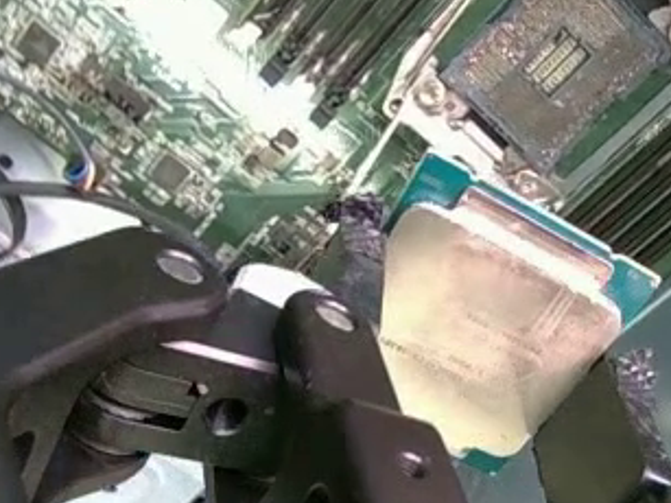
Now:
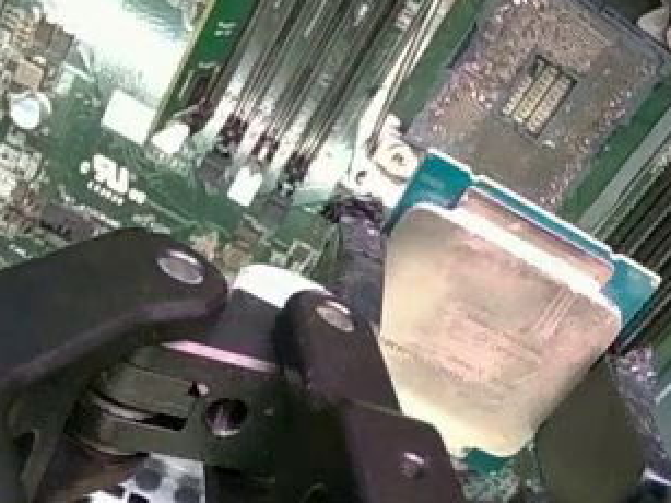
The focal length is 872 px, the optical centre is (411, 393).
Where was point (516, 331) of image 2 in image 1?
moved
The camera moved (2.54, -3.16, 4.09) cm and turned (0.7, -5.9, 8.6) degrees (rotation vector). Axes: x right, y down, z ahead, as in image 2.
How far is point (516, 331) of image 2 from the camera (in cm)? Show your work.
In image 1: it moved, so can't triangulate
Depth ≈ 14.6 cm
